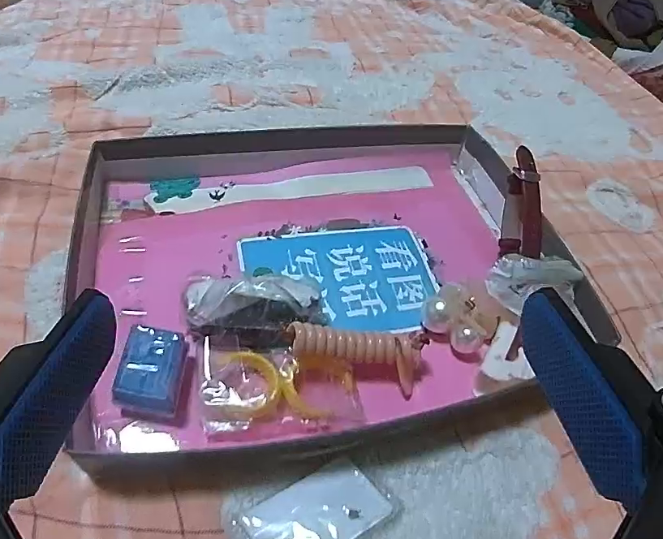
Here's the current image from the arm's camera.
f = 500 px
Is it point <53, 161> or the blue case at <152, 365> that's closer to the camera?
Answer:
the blue case at <152, 365>
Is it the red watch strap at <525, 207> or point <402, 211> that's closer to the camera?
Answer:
the red watch strap at <525, 207>
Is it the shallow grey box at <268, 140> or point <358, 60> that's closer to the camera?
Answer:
the shallow grey box at <268, 140>
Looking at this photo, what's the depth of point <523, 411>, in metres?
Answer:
approximately 0.278 m
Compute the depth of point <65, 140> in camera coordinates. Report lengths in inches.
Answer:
approximately 14.3 in
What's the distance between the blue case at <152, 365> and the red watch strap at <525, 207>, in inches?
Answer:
approximately 9.7 in
